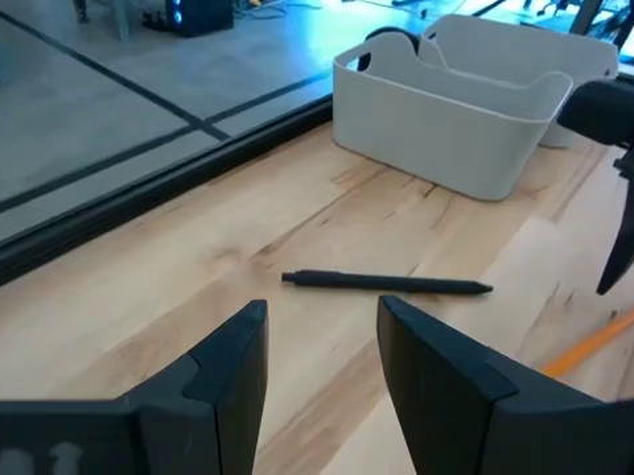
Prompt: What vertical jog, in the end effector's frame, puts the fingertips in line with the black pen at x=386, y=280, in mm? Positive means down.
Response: 70

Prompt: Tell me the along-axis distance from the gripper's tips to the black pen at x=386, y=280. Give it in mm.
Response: 170

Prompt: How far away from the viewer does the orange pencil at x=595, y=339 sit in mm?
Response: 269

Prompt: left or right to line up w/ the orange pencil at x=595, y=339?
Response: right

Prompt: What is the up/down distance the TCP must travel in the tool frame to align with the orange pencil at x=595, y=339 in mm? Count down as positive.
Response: 96

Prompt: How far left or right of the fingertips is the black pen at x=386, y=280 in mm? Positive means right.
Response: 61

